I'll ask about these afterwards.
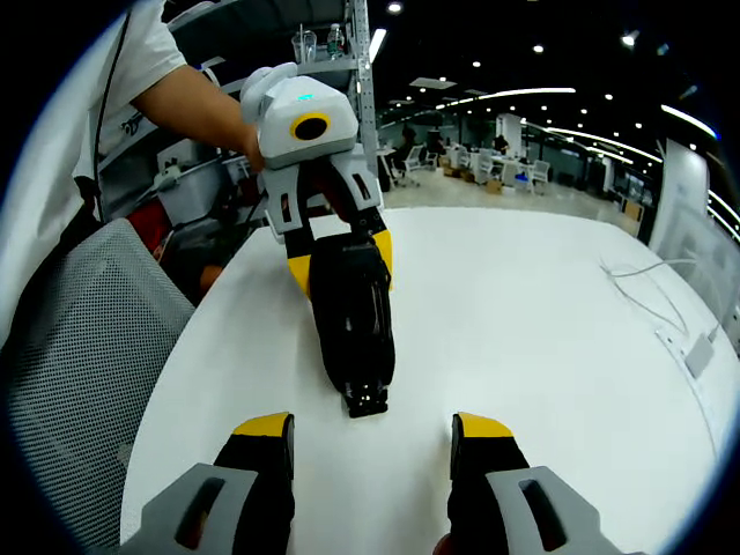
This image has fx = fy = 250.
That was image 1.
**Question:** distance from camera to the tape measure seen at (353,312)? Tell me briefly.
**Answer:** Roughly 13.7 centimeters.

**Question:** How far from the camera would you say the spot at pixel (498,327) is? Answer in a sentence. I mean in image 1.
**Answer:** The depth is 19.5 centimeters.

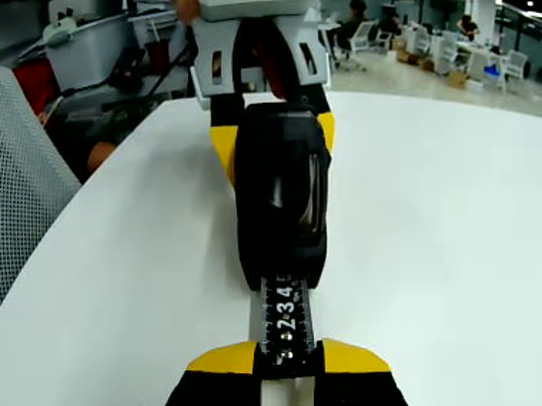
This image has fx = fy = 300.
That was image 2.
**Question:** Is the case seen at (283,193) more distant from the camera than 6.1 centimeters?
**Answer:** Yes

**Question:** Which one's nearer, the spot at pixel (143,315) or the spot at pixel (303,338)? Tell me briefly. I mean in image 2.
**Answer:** the spot at pixel (303,338)

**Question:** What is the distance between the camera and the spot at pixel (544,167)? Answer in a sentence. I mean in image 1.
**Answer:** Its depth is about 296.7 centimeters.

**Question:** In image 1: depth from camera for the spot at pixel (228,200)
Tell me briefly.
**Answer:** 92.1 centimeters, roughly.

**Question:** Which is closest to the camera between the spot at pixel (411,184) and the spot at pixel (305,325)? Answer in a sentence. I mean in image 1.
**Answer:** It's the spot at pixel (305,325).

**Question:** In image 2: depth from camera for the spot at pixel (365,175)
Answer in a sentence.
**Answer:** The camera is 25.0 centimeters from the spot at pixel (365,175).

